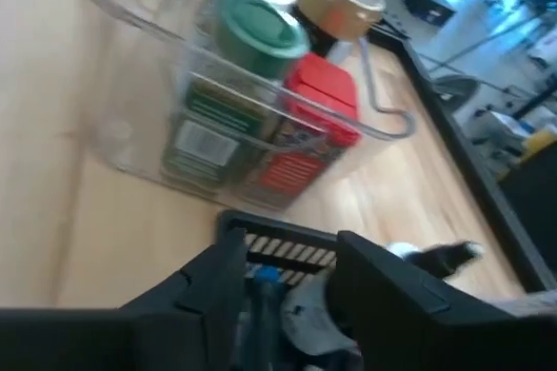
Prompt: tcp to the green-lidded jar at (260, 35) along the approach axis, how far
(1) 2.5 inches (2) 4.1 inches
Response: 1

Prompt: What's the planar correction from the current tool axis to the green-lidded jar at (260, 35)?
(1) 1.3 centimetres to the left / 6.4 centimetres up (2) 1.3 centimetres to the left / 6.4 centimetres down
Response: 1

